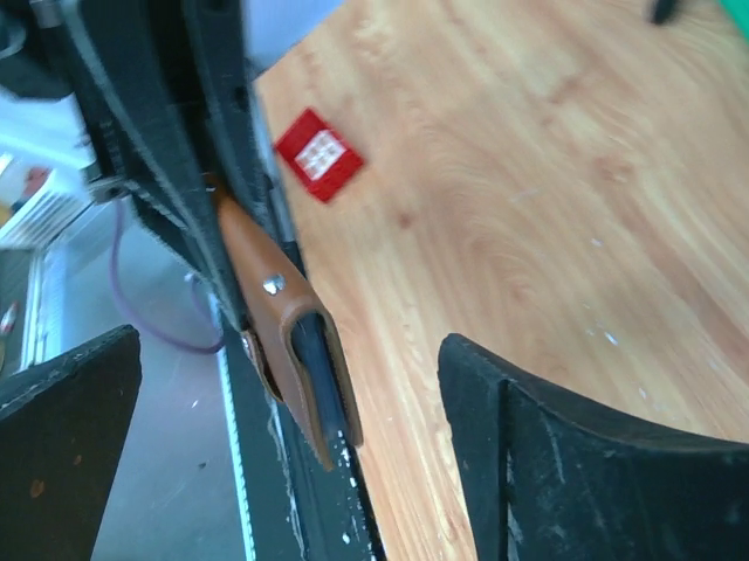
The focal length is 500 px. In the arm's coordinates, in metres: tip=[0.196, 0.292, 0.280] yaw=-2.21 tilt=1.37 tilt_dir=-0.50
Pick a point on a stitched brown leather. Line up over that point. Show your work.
Stitched brown leather: at (260, 262)
Spot straight below the gripper: (288, 338)
Error right in the image ≈ -0.003 m
Error up in the image ≈ 0.020 m
Image right, in the arm's axes = (cos(yaw), sin(yaw)) = (cos(-2.21), sin(-2.21)) = (-0.597, -0.803)
Image up, in the arm's axes = (-sin(yaw), cos(yaw)) = (0.803, -0.597)
Move = error right × image right + error up × image up = -0.003 × (-0.597, -0.803) + 0.020 × (0.803, -0.597) = (0.018, -0.010) m
Target = tip + move = (0.196, 0.292) + (0.018, -0.010) = (0.214, 0.282) m
Length of the move = √(0.018² + (-0.010)²) = 0.021 m
Already lined up (within 0.02 m)? 0.021 ≥ 0.02, so no
